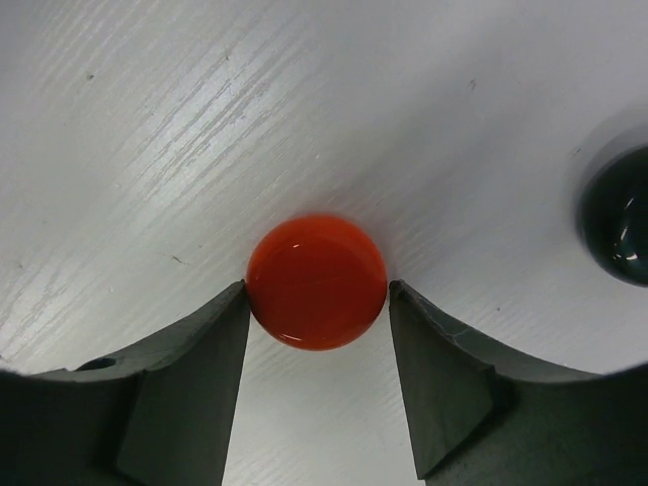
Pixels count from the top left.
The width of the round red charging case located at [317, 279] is five centimetres.
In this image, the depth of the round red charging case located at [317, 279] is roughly thirteen centimetres.
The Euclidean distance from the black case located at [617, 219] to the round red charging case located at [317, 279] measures ten centimetres.
